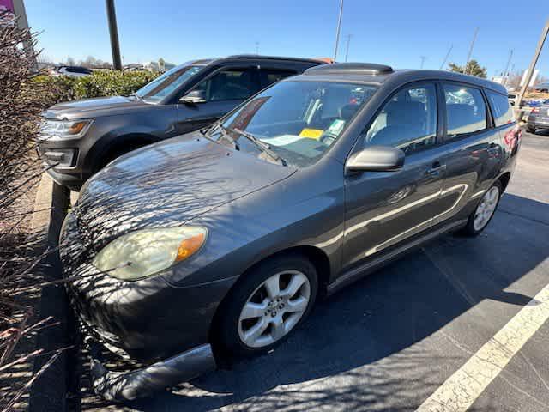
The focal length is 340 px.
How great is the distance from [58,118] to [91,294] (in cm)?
298

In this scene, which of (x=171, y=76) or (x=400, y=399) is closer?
(x=400, y=399)

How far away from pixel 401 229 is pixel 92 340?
2191 millimetres

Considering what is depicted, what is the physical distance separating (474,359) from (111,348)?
219cm

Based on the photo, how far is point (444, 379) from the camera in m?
2.03

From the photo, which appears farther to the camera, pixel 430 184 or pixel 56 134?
pixel 56 134

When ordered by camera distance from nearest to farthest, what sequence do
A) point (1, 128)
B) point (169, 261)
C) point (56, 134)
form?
1. point (169, 261)
2. point (1, 128)
3. point (56, 134)

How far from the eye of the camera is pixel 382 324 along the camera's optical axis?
8.00 feet

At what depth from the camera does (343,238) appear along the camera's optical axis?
2.18 metres

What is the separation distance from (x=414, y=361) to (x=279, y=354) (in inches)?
33.9

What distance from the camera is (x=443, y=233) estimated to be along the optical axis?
319 cm

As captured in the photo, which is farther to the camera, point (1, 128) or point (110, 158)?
point (110, 158)

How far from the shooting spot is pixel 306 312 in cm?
227

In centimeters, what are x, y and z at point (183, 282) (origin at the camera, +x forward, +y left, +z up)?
(162, 44, -37)

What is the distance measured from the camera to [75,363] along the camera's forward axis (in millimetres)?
2039

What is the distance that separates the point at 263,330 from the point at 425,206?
1629 millimetres

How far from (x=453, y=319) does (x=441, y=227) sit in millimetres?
898

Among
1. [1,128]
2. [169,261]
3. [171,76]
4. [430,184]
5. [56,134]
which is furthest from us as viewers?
[171,76]

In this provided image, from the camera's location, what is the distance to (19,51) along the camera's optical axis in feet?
7.62

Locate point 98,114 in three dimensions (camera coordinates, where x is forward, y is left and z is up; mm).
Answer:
(3852, 2013, 1043)

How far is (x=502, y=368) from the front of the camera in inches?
83.4

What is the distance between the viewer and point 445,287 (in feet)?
9.57

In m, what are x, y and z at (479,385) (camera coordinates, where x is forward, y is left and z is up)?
(1.99, -1.21, -1.06)
